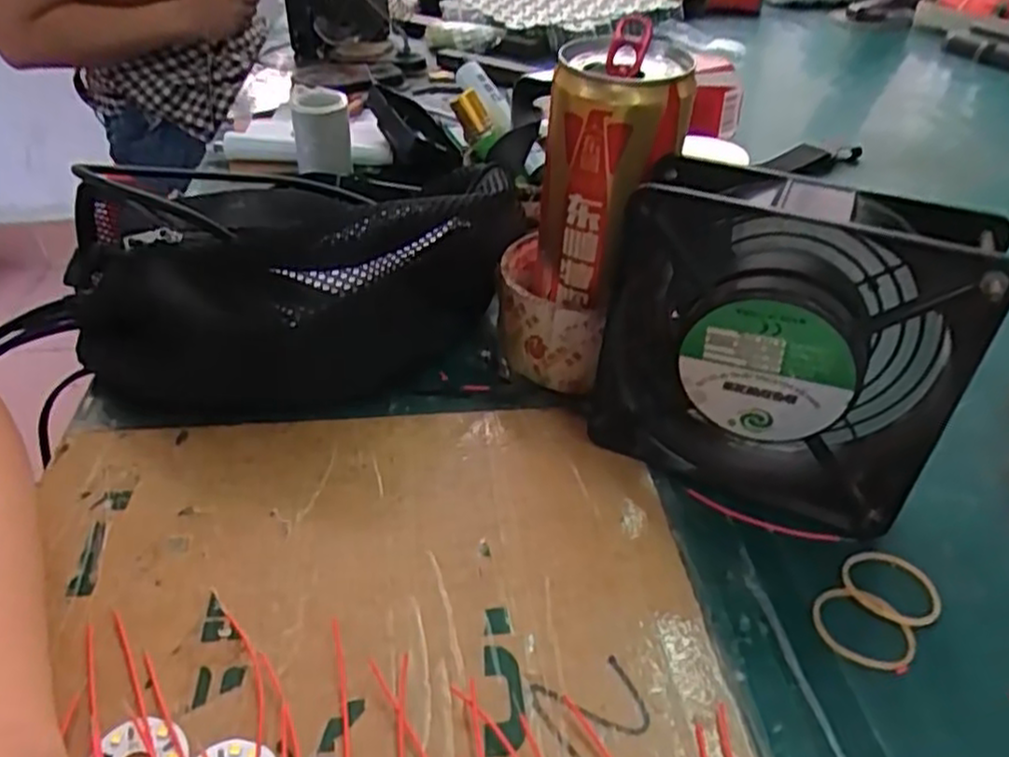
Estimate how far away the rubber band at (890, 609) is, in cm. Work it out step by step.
Edges: (842, 567), (941, 609)
Actual size ≈ 3.9 cm
Size in the image = √((941 − 842)² + (609 − 567)²) = 108 px
Focal length ≈ 730 px
Depth = focal length × actual size / size in the image = 730 × 3.9 / 108 = 26.4 cm
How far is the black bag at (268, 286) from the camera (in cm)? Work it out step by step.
Edges: (76, 321), (523, 228)
Actual size ≈ 22.6 cm
Size in the image = √((523 − 76)² + (321 − 228)²) = 457 px
Depth = focal length × actual size / size in the image = 730 × 22.6 / 457 = 36.1 cm
